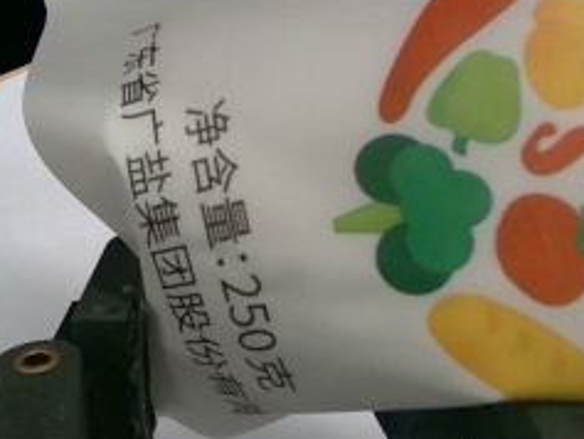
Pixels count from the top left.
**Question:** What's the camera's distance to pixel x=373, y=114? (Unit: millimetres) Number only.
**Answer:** 66

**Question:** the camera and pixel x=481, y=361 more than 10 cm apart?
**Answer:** No.

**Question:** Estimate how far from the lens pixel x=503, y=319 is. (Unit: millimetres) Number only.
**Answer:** 67

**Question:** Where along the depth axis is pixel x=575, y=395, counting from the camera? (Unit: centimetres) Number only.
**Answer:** 6.8

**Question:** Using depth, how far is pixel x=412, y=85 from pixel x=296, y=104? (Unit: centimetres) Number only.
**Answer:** 1.4

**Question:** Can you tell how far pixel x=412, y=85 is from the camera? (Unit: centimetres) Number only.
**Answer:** 6.6

